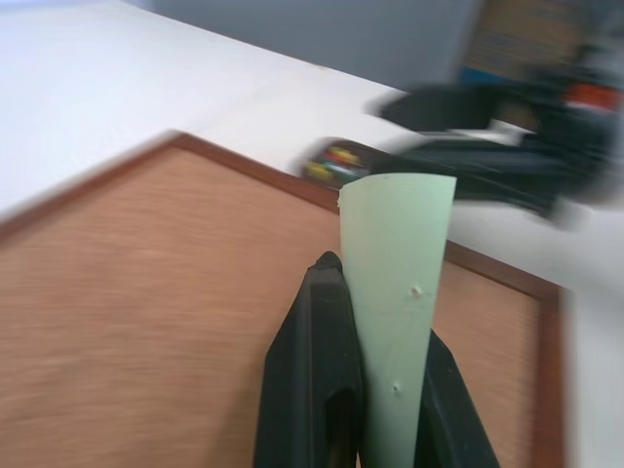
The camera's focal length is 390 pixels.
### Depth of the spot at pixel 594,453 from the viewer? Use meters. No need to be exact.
About 0.15 meters.

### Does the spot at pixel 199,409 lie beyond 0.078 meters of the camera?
Yes.

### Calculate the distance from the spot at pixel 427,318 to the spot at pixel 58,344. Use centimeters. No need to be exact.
About 16 centimeters.

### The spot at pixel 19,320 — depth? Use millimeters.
About 160 millimeters.

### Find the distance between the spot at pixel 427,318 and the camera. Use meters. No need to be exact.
About 0.06 meters.

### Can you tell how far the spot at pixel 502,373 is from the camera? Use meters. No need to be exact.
About 0.17 meters.

